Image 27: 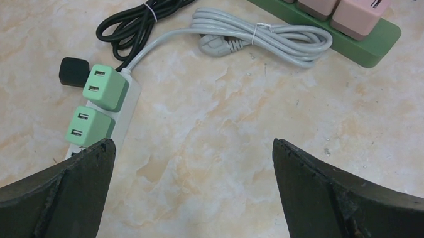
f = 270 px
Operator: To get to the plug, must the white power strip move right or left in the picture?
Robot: right
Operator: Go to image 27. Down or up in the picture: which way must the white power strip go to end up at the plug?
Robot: up
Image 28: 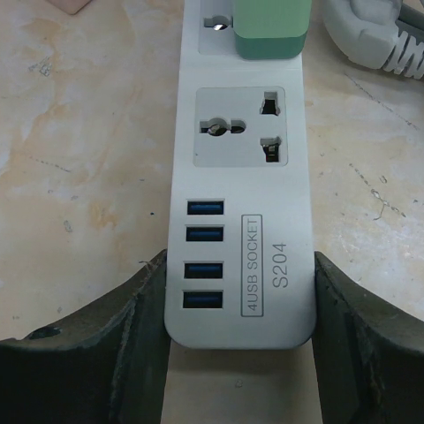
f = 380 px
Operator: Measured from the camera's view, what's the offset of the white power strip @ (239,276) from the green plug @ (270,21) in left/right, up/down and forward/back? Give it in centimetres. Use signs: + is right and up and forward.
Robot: (-1.1, -8.8, -1.2)
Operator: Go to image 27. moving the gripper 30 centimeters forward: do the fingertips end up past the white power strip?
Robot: Yes.
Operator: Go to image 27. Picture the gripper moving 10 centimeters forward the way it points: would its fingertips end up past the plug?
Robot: No.
